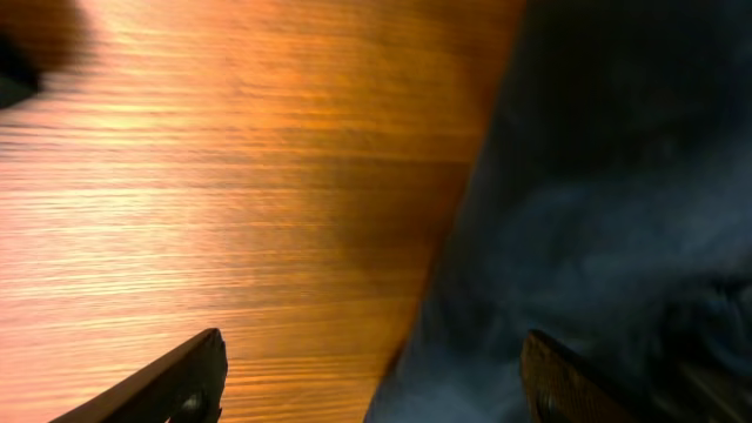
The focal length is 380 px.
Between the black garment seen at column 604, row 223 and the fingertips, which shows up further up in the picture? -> The black garment seen at column 604, row 223.
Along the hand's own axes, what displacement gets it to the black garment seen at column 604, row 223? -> Right: 12.1 cm, down: 2.1 cm, forward: 10.7 cm.
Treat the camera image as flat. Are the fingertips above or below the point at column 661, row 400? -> Above.
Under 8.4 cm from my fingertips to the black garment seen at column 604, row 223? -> No.
